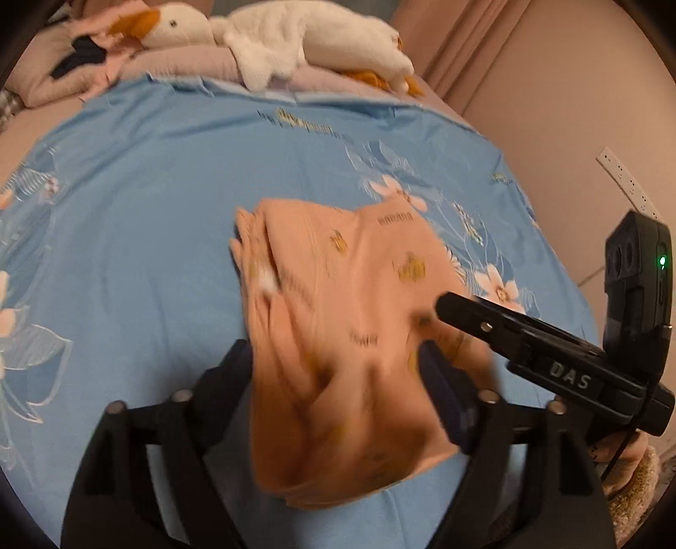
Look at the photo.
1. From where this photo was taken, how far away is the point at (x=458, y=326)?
Approx. 13.9 centimetres.
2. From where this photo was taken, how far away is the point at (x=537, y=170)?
Approx. 93.9 centimetres.
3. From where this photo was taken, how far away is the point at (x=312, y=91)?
Approx. 42.3 centimetres.
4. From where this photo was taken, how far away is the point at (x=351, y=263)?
Approx. 17.9 centimetres.
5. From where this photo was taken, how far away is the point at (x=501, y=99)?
Approx. 102.0 centimetres.
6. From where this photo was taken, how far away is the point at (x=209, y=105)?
Approx. 31.6 centimetres.
